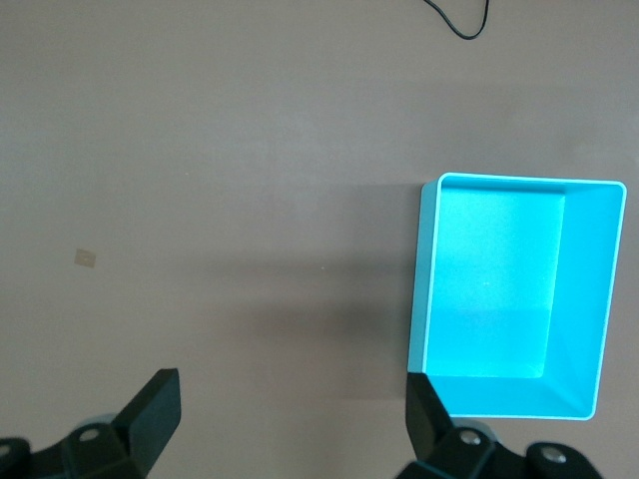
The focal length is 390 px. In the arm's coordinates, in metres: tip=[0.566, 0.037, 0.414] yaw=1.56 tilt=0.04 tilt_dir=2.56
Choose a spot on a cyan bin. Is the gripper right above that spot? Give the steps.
Cyan bin: pixel (424, 288)
Going straight down, the gripper lands at: (306, 257)
Offset right in the image ≈ 0.159 m
Offset up in the image ≈ -0.037 m
Image right, in the arm's axes = (cos(yaw), sin(yaw)) = (cos(1.56), sin(1.56)) = (0.011, 1.000)
Image up, in the arm's axes = (-sin(yaw), cos(yaw)) = (-1.000, 0.011)
Move = offset right · image right + offset up · image up = 0.159 · (0.011, 1.000) + (-0.037) · (-1.000, 0.011) = (0.039, 0.159) m
New position = tip + move = (0.566, 0.037) + (0.039, 0.159) = (0.605, 0.196) m
Length of the move = √(0.039² + 0.159²) = 0.164 m
Lined up (within 0.02 m)? 0.164 ≥ 0.02, so no
